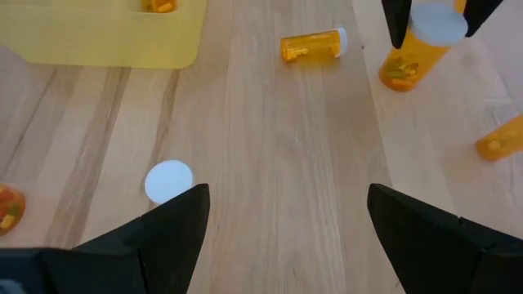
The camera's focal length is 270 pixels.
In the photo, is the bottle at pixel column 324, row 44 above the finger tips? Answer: Yes.
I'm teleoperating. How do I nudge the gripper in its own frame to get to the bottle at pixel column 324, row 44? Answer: 4.9 cm right / 6.0 cm up / 18.3 cm forward.
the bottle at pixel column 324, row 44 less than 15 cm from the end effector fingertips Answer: No.
